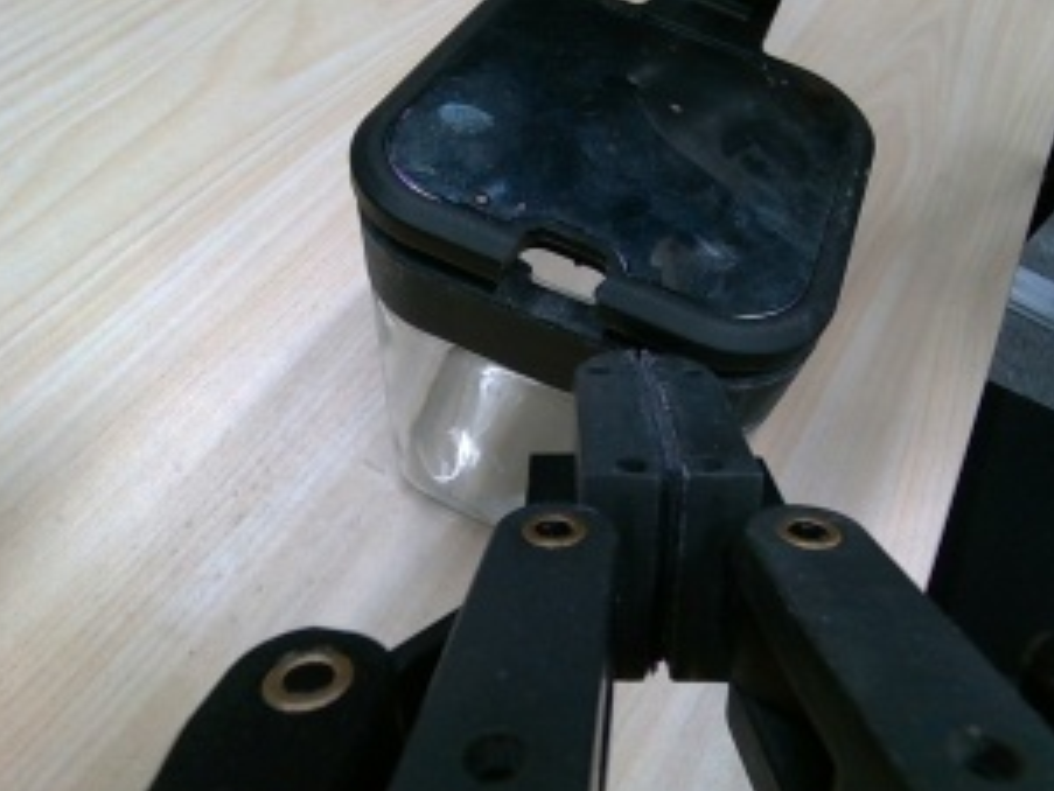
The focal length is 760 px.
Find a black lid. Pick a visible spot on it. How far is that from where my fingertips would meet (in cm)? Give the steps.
Where the fingertips would meet: at (656, 430), depth ≈ 11.2 cm
Black lid: at (597, 131), depth ≈ 12.1 cm
Forward = object depth - fingertip depth = 12.1 - 11.2 = 0.9 cm
Right of the fingertips ≈ -0.9 cm
Down from the fingertips ≈ -4.7 cm
Total distance = √(forward² + right² + down²) = √(0.9² + (-0.9)² + (-4.7)²) = 4.9 cm
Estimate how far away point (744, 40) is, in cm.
15.0
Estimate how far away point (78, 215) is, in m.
0.21
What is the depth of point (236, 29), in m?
0.26
